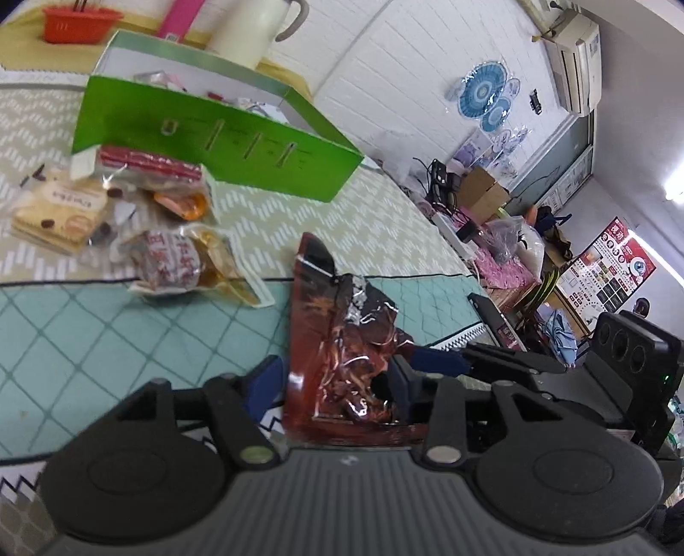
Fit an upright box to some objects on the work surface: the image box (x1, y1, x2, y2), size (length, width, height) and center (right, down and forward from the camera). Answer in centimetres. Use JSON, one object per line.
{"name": "clear plastic snack package", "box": [118, 223, 274, 308], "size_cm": [9.3, 3.5, 3.1], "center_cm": [-7.7, -0.6, 16.5]}

